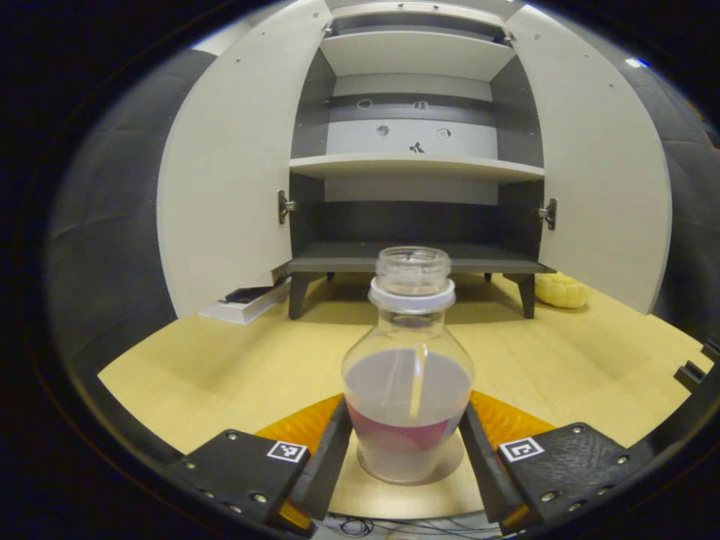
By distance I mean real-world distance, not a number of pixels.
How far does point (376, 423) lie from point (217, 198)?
11.65 inches

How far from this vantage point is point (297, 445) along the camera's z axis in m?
0.076

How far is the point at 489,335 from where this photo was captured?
0.366m

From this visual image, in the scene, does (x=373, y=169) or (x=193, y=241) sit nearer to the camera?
(x=193, y=241)

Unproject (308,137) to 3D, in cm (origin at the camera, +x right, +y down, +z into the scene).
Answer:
(-13.3, -34.8, 47.5)

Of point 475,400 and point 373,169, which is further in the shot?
point 373,169

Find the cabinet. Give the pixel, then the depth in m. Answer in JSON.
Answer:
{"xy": [415, 169], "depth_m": 0.416}

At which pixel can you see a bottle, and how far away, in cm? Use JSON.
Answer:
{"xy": [408, 367], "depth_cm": 8.7}

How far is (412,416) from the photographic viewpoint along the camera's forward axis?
0.270ft

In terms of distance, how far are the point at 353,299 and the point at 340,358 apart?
22.8 cm

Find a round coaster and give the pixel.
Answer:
(452,459)

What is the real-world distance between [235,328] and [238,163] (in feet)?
1.187

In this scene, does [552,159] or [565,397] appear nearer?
[565,397]

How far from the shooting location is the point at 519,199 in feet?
1.363

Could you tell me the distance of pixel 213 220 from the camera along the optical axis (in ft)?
0.799

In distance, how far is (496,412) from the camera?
87 millimetres

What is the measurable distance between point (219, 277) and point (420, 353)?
0.882 ft

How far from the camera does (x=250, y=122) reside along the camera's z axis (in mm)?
258

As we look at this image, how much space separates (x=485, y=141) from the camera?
0.535 meters

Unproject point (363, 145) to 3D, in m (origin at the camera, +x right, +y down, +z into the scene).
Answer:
(-0.004, -0.401, 0.598)

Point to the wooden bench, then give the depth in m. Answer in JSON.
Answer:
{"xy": [232, 367], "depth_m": 0.319}

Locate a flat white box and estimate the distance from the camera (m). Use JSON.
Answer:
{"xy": [250, 309], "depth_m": 0.482}
